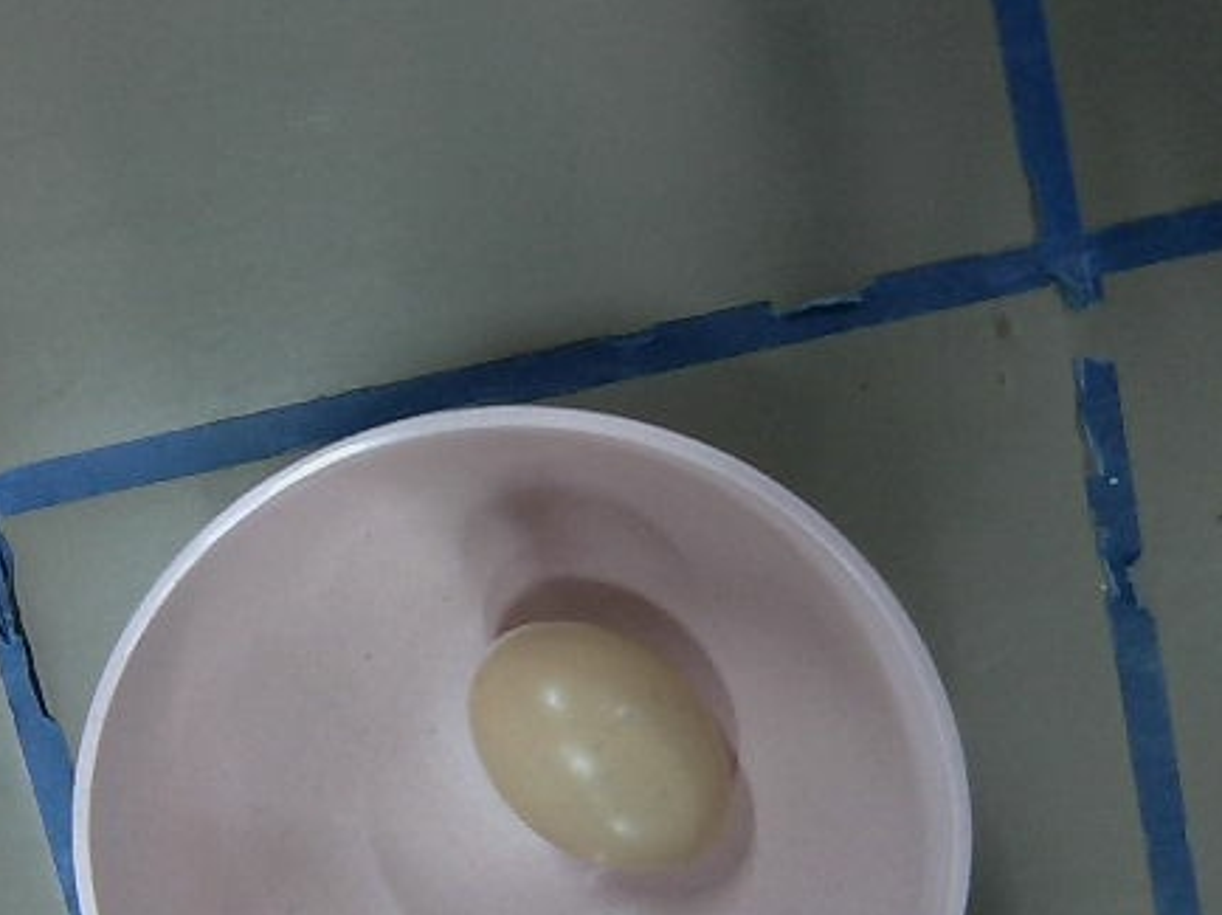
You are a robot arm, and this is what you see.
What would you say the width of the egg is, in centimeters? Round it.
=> 6
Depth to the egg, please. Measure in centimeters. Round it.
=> 25
